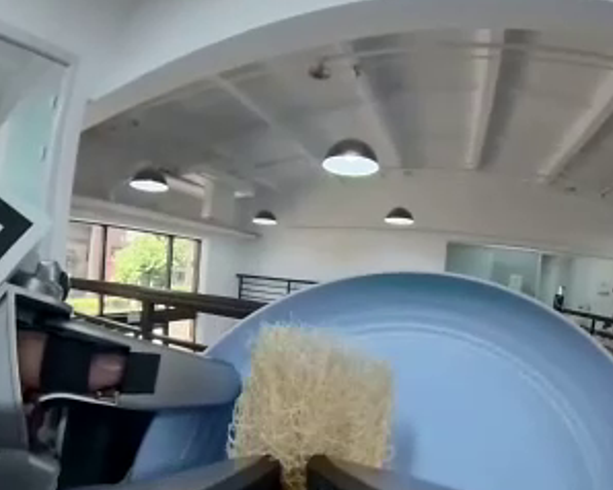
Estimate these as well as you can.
Work out which of the surface at (465, 122) and the sponge located at (309, 392) is closer to the camera. the sponge located at (309, 392)
Depth reading at the surface at (268, 233)? approximately 726 centimeters
Determine the distance from the sponge located at (309, 392) to the surface at (418, 194). approximately 659 centimeters
If you stretched a string from the surface at (175, 141) straight to the surface at (433, 169), how long would it be? approximately 485 centimeters
How distant is the surface at (52, 246) from the surface at (268, 233)? approximately 577 centimeters
How much extra depth does the surface at (433, 169) have over the surface at (52, 246)? approximately 454 centimeters
Relative to the camera, is the surface at (418, 194) nearer than the surface at (319, 103)? Answer yes or no. no
Camera-to-surface at (175, 141) range? approximately 522 centimeters
